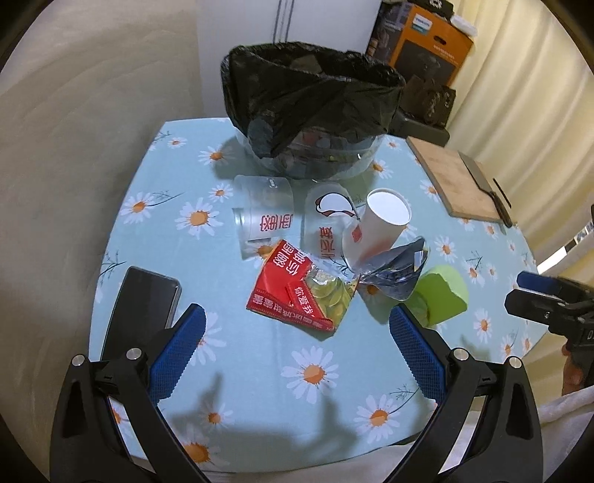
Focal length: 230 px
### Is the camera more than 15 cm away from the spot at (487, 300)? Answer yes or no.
yes

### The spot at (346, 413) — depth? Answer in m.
~0.19 m

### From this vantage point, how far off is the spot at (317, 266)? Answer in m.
~0.27 m

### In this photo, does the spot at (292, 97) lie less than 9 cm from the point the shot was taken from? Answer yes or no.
no

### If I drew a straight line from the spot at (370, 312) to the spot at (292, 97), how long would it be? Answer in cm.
~26 cm

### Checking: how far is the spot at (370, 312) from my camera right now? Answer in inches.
~10 in

